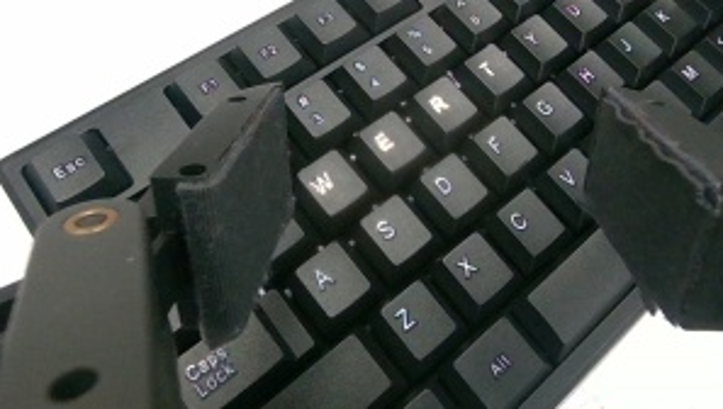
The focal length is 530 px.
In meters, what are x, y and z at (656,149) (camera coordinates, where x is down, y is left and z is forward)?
(-0.009, -0.047, 0.080)

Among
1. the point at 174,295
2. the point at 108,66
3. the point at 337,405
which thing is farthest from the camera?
the point at 108,66

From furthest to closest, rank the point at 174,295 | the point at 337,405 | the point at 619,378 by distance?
1. the point at 619,378
2. the point at 337,405
3. the point at 174,295

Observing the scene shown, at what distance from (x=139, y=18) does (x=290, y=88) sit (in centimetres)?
6.3

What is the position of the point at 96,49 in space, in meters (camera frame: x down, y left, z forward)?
(-0.048, 0.081, 0.164)

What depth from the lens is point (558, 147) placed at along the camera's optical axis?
0.14 meters

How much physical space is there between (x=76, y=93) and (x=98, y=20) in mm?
27

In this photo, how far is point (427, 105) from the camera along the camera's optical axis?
14.0cm

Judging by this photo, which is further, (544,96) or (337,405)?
(544,96)

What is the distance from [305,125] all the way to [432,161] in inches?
1.35

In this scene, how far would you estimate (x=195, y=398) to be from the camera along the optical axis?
113mm

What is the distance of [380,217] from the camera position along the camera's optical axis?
12.9 centimetres

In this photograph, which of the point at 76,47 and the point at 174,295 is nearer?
the point at 174,295

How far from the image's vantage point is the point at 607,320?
0.416 ft

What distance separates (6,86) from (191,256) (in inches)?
4.75

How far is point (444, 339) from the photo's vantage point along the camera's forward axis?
120 mm

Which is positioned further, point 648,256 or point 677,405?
point 677,405

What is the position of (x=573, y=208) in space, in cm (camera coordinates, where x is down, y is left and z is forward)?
(0.1, -5.5, 13.3)

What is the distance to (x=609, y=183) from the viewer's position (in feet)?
0.31

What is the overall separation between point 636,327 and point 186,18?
164 mm

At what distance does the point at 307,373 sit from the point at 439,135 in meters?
0.07

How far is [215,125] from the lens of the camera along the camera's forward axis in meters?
0.09

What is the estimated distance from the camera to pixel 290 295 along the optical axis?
125 mm
